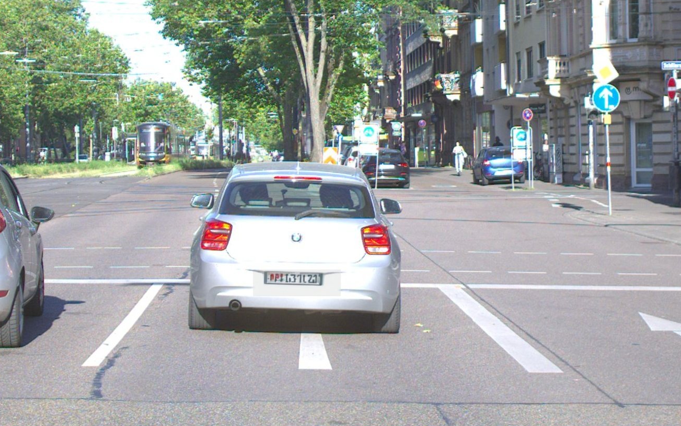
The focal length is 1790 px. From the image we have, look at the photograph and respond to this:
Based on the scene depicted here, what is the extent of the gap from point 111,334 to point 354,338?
2.00 metres

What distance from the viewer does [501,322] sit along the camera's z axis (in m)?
16.5

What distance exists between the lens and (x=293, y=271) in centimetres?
1433

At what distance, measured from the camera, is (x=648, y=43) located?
58.2 m

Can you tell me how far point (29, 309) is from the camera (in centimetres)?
1340

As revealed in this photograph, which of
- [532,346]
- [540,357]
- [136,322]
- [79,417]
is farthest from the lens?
[136,322]

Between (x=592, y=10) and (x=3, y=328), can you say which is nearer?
(x=3, y=328)

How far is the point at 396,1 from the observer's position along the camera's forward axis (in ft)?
243

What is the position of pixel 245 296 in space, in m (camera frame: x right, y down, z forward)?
(-0.76, 0.67, 14.39)

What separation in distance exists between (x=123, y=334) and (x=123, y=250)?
11222 millimetres

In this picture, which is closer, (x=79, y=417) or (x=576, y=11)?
(x=79, y=417)

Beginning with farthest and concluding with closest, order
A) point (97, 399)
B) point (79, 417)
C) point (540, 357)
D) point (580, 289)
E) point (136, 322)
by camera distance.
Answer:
point (580, 289) → point (136, 322) → point (540, 357) → point (97, 399) → point (79, 417)

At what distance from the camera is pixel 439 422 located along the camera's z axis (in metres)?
10.4

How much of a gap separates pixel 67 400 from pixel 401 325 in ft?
14.9

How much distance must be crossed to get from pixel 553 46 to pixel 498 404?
216 feet

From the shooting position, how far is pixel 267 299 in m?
14.3

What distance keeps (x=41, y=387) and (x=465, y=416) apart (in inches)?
110

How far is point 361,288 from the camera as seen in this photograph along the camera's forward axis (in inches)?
566

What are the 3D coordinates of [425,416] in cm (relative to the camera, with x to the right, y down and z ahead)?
(51, 119, 1063)

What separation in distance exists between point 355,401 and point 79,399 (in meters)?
1.70

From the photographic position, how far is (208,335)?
49.0ft

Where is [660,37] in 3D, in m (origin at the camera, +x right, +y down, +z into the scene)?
(10.34, -5.63, 57.97)
